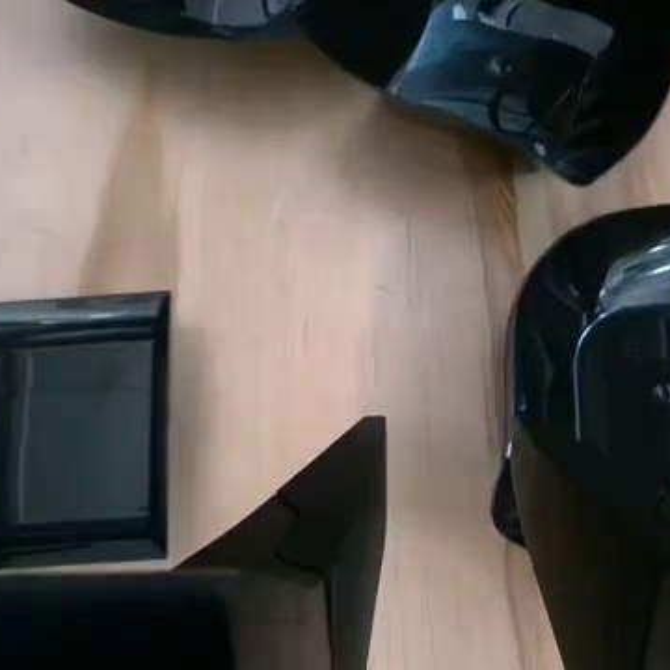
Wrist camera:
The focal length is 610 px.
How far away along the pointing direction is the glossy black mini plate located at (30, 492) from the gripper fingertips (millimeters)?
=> 25 mm.
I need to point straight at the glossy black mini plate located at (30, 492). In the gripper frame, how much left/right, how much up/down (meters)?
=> 0.099 m to the left, 0.030 m down.
